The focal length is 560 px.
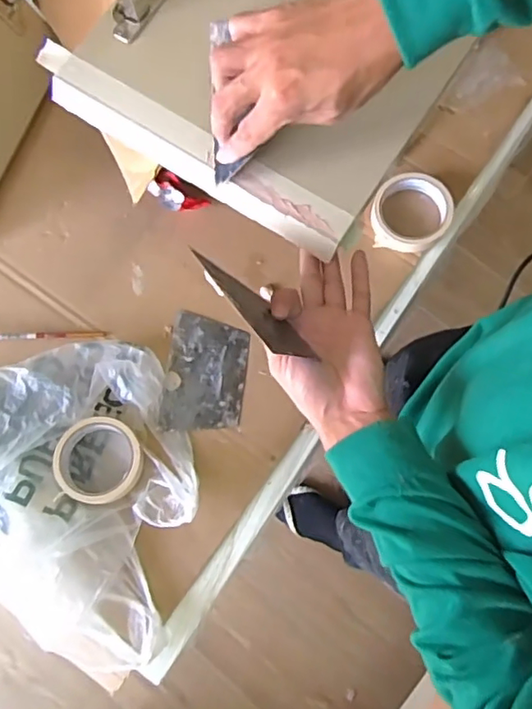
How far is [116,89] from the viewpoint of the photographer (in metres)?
0.500

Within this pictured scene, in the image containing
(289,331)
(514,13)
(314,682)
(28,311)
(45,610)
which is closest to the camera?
(514,13)

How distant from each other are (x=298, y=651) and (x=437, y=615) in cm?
104.4

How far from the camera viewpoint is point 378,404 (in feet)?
1.481

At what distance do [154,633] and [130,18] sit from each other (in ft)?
2.016

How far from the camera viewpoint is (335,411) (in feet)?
1.469

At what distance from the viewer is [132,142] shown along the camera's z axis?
0.507 metres

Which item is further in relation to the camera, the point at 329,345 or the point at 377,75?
the point at 329,345

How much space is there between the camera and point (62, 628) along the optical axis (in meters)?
0.597

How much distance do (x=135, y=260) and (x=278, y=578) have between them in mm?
917

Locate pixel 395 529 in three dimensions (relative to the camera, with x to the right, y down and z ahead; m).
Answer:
(0.094, 0.128, 0.408)

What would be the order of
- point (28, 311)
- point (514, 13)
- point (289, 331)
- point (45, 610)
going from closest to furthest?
point (514, 13) → point (289, 331) → point (45, 610) → point (28, 311)

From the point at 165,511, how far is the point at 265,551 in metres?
0.781

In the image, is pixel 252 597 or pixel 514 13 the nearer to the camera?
pixel 514 13

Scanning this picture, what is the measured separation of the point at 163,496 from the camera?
2.048 ft

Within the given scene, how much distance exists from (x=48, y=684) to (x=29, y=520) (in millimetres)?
1002

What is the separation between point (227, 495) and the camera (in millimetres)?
647

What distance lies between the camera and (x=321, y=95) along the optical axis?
38.3cm

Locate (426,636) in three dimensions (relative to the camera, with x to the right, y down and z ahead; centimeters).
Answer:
(10.9, 19.2, 38.1)

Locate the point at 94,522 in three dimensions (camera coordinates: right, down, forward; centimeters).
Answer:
(-18.8, 18.5, 61.6)

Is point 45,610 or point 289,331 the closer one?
point 289,331

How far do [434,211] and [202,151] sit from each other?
33.7 centimetres

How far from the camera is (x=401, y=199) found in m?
0.697
